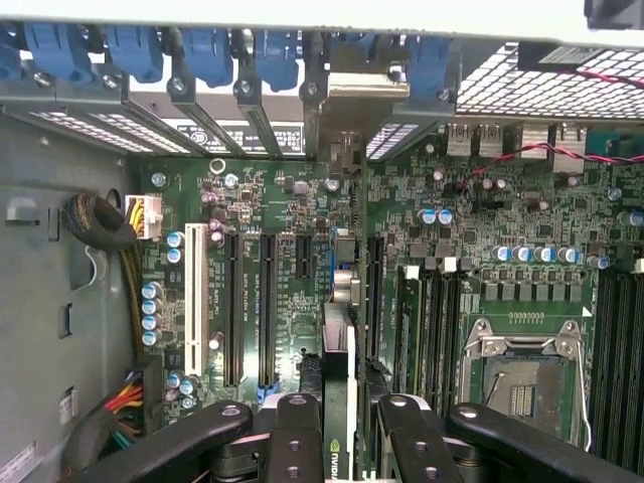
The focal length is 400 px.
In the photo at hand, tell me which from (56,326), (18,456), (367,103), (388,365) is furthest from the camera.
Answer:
(388,365)

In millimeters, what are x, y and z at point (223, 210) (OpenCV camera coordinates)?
(-56, -20, 229)

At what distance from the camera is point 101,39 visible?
0.115 metres

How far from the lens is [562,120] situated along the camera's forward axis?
0.198 m

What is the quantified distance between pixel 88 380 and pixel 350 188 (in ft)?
0.554

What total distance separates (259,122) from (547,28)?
9.5 cm

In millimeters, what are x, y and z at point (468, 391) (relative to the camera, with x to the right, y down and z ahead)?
(90, 89, 241)

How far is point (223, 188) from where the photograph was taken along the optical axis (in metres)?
0.230

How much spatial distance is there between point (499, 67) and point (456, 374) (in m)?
0.175

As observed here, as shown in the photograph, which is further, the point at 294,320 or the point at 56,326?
the point at 294,320

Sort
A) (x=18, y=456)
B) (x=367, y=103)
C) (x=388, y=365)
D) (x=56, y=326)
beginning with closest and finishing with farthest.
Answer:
(x=367, y=103) → (x=18, y=456) → (x=56, y=326) → (x=388, y=365)

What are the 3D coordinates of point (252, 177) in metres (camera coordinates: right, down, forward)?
(-0.040, -0.040, 0.230)

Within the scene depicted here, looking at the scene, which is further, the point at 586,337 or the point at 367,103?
the point at 586,337

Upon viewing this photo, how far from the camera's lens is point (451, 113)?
0.124 m

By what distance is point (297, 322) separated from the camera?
236mm

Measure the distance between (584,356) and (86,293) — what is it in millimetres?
285

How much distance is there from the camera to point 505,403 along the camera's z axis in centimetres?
24.2

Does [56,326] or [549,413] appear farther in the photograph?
[549,413]

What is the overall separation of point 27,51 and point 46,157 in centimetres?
5.2

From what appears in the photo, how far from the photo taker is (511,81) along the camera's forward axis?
0.149m

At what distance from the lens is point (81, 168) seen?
0.590 feet

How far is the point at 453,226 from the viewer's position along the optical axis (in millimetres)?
235

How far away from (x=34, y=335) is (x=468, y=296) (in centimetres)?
21.8
